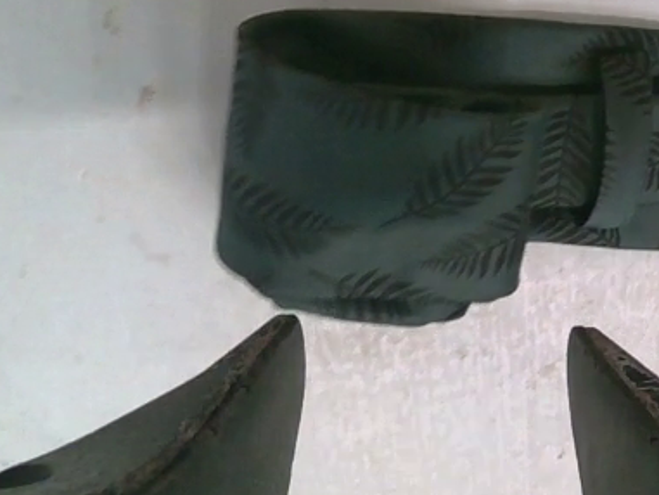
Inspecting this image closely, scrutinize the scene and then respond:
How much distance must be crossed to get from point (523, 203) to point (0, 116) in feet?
0.438

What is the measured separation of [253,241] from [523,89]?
86mm

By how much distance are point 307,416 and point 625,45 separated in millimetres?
148

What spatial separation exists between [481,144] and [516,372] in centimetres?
10.7

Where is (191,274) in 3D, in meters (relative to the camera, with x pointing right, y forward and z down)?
(-0.038, 0.221, 0.008)

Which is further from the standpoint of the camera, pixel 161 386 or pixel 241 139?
pixel 161 386

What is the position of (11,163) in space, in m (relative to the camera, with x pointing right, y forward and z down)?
(-0.081, 0.207, -0.022)

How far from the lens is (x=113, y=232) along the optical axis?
21.5cm

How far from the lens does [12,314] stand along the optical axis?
222mm

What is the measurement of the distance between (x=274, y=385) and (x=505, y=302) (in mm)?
123

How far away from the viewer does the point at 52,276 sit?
0.219m

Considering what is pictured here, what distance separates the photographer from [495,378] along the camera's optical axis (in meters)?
0.239

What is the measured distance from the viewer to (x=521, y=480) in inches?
10.05

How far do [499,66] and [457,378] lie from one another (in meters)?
0.100

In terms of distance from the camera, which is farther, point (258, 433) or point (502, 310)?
point (502, 310)

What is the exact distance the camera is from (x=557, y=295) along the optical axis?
9.04 inches

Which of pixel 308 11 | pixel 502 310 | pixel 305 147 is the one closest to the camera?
pixel 305 147

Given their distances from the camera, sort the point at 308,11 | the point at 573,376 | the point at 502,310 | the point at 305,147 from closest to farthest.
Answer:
the point at 573,376
the point at 305,147
the point at 308,11
the point at 502,310

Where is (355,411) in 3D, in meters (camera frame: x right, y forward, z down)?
(0.009, 0.241, 0.053)

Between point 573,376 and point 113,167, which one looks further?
point 113,167

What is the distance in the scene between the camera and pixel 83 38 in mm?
197

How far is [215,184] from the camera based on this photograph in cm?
21.2

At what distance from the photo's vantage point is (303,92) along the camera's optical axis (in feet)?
0.511
